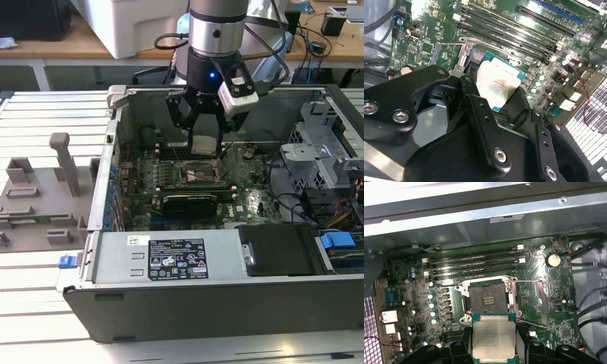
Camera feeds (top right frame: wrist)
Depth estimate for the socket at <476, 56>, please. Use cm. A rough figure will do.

23 cm

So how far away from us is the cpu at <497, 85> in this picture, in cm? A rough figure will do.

14 cm

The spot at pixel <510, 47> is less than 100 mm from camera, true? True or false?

false

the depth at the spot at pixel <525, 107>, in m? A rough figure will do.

0.13 m

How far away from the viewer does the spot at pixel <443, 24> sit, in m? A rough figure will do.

0.21 m

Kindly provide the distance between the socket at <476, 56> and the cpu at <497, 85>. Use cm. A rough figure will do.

10 cm

